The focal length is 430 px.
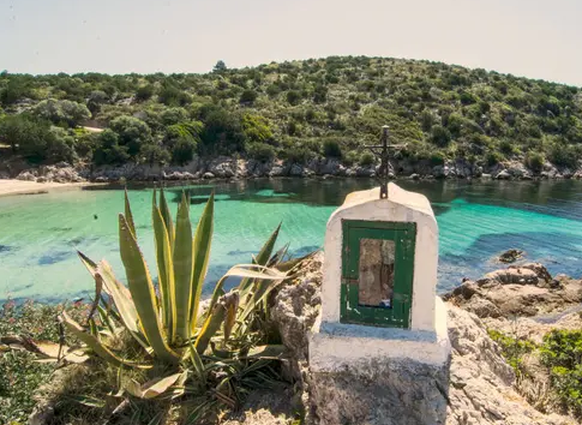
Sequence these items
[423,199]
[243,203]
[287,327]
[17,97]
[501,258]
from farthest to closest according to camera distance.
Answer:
[17,97] > [243,203] > [501,258] > [287,327] > [423,199]

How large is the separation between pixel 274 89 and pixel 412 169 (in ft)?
82.0

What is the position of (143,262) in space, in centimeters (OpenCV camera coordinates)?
(-131, 44, 385)

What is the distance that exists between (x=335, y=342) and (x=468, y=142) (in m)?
51.2

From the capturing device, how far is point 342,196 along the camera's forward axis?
3183cm

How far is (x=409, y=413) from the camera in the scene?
10.4 ft

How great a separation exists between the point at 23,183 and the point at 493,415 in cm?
3885

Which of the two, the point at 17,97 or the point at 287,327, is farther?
the point at 17,97

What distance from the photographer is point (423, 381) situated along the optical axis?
10.6 feet

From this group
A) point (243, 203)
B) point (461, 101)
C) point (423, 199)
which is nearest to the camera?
point (423, 199)

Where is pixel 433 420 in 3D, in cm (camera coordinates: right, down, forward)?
(103, 149, 309)

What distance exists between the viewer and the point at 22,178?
35.8 m

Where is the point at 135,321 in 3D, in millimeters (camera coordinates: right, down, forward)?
(-1640, 1139, 4577)

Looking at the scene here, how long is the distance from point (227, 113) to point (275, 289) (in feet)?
142

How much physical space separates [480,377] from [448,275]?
12002 mm

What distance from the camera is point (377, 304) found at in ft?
12.2

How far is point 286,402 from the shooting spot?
4022mm

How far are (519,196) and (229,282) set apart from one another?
28.1 m

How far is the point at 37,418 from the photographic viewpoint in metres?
4.08

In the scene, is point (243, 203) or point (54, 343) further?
point (243, 203)

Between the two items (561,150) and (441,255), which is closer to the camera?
(441,255)

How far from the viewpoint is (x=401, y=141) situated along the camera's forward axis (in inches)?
1851

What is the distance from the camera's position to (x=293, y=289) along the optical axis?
14.4 ft
